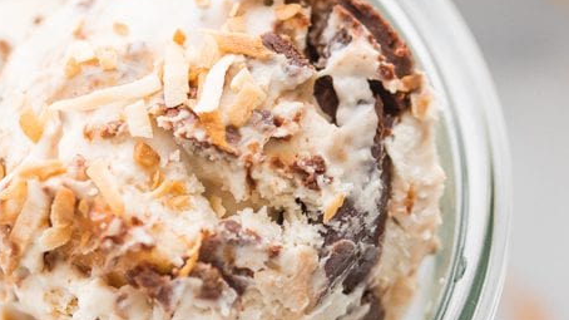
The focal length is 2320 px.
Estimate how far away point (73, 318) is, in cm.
25.1
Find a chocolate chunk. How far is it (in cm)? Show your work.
Pixel: (359, 225)
Edge pixels: (345, 290), (379, 101)
Apparent size = sqrt((379 - 345)^2 + (290 - 101)^2) = 192 px
Real size ≈ 2.1 cm
Depth = focal length * real size / apparent size = 2320 * 2.1 / 192 = 25.4 cm
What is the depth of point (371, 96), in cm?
25.2
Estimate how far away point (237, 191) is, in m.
0.25
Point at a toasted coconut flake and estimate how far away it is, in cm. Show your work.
Pixel: (110, 94)
Edge pixels: (52, 108), (161, 82)
Apparent size = sqrt((161 - 52)^2 + (108 - 82)^2) = 112 px
Real size ≈ 1.2 cm
Depth = focal length * real size / apparent size = 2320 * 1.2 / 112 = 24.9 cm
